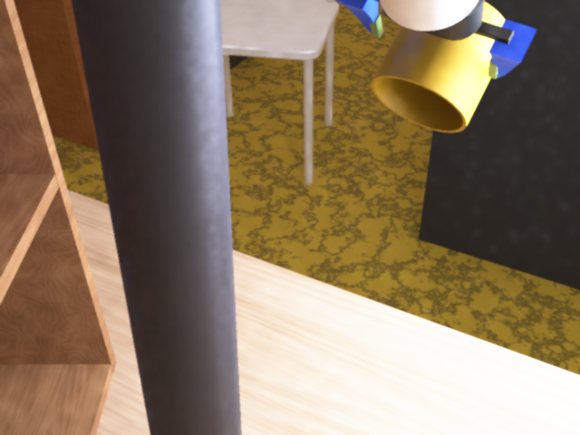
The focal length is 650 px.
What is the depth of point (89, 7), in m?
0.21
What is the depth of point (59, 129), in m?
2.34
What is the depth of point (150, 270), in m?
0.28
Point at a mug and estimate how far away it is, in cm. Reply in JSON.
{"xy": [436, 72], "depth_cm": 50.3}
